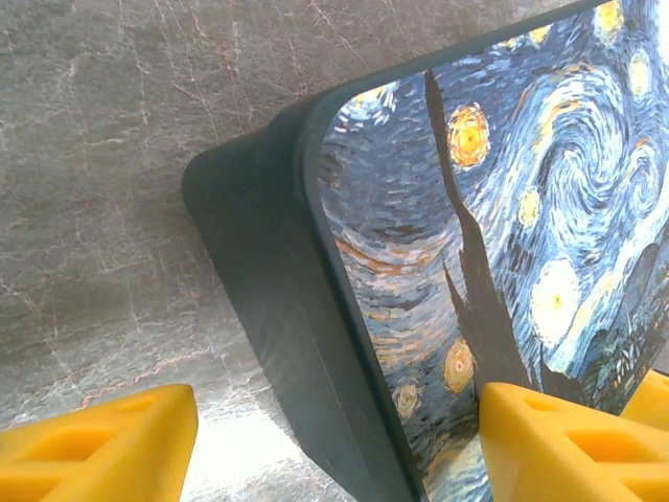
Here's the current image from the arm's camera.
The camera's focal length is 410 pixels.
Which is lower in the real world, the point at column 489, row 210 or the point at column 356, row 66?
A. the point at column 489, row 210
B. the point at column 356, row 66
B.
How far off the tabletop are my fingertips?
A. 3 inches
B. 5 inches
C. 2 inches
C.
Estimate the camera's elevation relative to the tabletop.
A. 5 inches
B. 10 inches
A.
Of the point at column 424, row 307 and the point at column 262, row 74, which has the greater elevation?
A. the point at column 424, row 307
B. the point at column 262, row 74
A.
